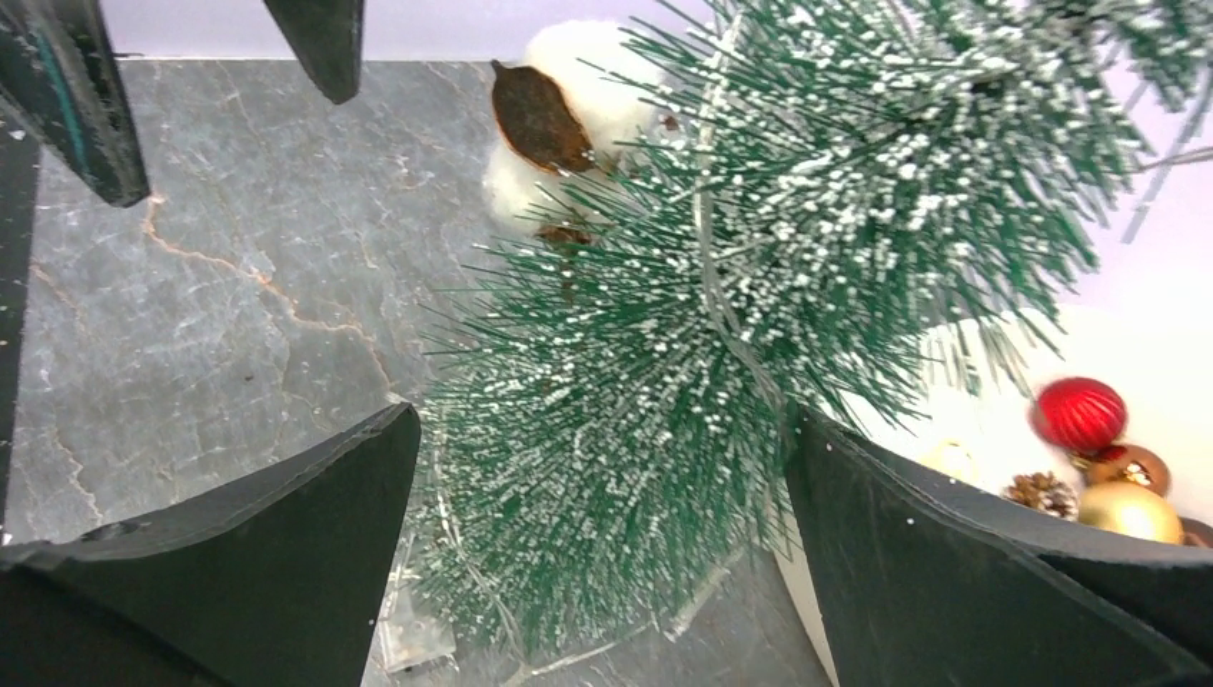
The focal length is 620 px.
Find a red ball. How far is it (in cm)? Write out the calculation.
Pixel: (1080, 414)
Endpoints: (1066, 448), (1092, 379)
Apparent span = sqrt((1092 - 1066)**2 + (448 - 379)**2) = 74 px
Real span ~ 5.5 cm
Depth = focal length * real span / apparent span = 620 * 5.5 / 74 = 46.1 cm
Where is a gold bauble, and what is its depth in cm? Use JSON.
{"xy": [1122, 508], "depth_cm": 40.9}
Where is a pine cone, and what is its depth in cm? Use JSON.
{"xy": [1037, 490], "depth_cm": 41.7}
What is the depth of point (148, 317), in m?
0.362
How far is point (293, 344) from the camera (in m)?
0.375
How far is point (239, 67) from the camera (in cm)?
49.0
